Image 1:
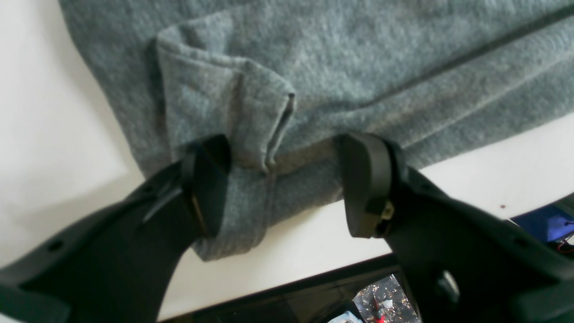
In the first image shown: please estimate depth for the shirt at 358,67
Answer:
approx. 4.5 inches
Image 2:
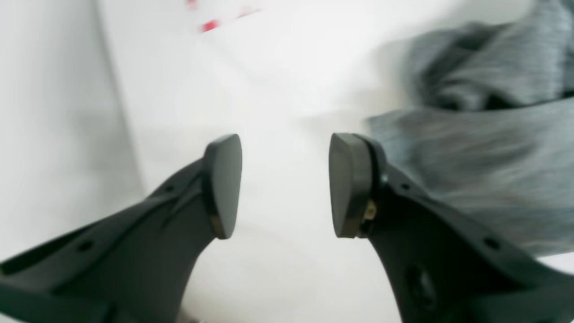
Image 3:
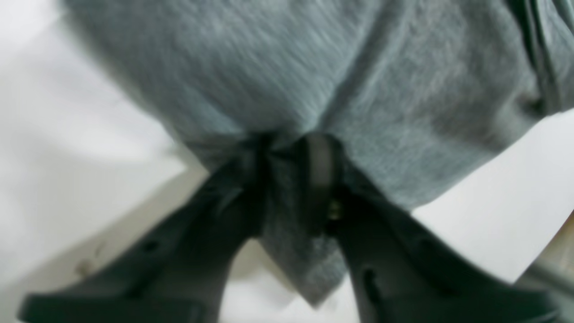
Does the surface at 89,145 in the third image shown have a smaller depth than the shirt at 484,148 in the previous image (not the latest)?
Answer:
yep
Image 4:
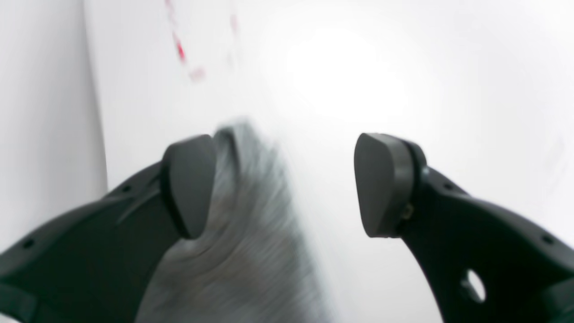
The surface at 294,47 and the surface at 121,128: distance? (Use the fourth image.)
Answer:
approx. 9.9 inches
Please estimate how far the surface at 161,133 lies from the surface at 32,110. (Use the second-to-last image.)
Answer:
approx. 2.2 inches
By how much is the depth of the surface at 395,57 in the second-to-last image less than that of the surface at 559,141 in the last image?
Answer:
1.5 inches
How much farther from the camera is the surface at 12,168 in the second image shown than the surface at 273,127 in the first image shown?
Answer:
10.0 inches
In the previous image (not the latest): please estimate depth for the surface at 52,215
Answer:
approx. 4.4 inches
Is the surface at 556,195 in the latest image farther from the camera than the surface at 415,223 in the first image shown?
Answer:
yep
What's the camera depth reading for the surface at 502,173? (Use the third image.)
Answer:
approx. 6.7 inches
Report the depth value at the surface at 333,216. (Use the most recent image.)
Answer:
approx. 8.4 inches
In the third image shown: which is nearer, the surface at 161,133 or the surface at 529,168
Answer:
the surface at 161,133
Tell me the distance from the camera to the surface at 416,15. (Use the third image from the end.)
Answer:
approx. 6.8 inches
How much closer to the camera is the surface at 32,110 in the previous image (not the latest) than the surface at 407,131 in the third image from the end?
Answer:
3.2 inches
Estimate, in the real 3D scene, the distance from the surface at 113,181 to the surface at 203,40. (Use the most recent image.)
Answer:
approx. 8.5 inches
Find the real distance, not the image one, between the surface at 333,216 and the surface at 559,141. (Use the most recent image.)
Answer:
approx. 6.5 inches
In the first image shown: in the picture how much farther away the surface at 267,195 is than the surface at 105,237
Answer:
approx. 2.4 inches
